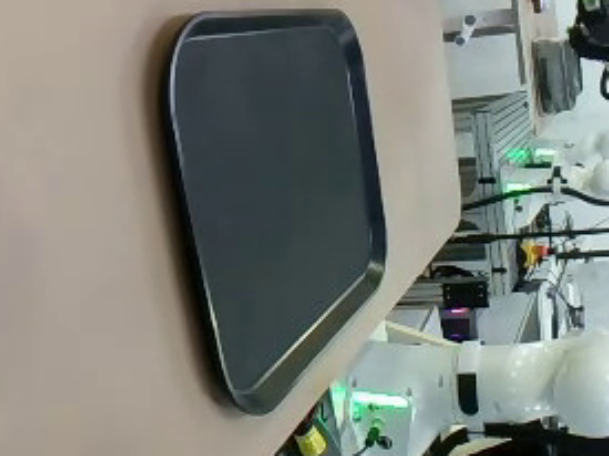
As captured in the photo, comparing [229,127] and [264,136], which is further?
[264,136]

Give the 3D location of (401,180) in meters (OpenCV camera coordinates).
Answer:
(0.109, -0.054, 0.902)

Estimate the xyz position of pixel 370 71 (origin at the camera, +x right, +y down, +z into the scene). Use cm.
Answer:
(6.7, -16.3, 82.5)

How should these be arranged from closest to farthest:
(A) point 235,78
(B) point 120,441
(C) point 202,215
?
1. (B) point 120,441
2. (C) point 202,215
3. (A) point 235,78

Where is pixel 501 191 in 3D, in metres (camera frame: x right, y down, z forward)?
(0.599, -0.115, 2.404)

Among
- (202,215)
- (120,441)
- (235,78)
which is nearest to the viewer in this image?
(120,441)

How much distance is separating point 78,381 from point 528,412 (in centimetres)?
76.4

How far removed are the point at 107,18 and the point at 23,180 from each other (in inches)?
4.36

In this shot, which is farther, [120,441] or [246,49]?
[246,49]

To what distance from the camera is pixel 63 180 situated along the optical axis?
376 mm

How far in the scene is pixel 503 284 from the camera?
267.0cm

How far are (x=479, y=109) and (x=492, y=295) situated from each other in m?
0.66

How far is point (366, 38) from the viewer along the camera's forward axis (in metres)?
0.82

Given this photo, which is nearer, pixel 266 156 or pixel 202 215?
pixel 202 215

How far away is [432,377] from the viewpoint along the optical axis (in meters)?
1.03

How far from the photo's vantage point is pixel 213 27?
1.646ft

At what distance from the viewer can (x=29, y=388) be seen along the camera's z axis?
34.4 cm

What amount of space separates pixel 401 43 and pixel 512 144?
5.349 ft

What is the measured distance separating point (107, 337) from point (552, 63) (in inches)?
88.25

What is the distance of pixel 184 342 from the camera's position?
47.0 cm

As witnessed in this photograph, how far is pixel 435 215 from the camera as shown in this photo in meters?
1.04

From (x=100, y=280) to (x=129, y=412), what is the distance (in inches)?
2.84

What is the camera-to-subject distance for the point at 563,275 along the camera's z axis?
8.974 feet
